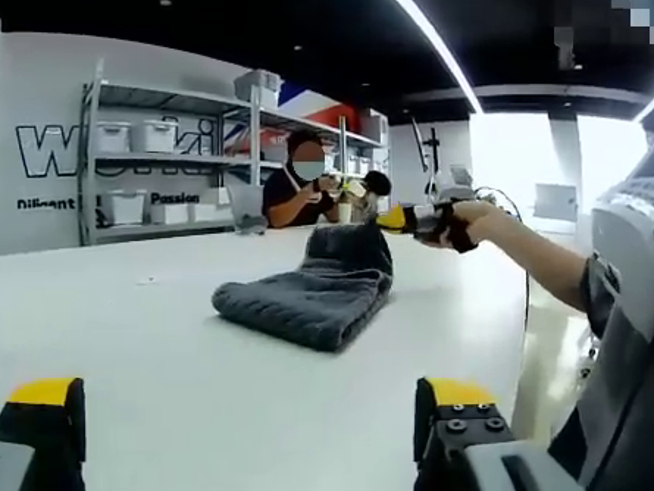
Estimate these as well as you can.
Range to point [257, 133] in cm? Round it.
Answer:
about 270 centimetres
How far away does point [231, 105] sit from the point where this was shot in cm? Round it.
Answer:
about 262 centimetres
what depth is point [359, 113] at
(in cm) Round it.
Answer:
about 526 centimetres
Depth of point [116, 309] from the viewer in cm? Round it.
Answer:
about 36 centimetres
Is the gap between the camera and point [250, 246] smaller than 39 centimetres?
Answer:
nope
